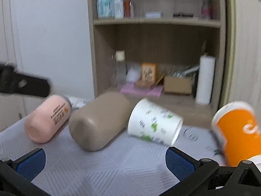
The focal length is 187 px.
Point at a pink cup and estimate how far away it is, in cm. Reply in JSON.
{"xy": [47, 121], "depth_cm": 32.5}
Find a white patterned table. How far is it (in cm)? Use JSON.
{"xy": [107, 171], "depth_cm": 26.8}
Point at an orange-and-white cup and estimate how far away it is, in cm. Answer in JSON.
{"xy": [239, 133], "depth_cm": 22.2}
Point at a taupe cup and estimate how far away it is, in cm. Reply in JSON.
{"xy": [96, 123], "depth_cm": 28.3}
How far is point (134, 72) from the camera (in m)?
0.871
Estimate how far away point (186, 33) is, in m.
0.772
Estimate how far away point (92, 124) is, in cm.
28.2
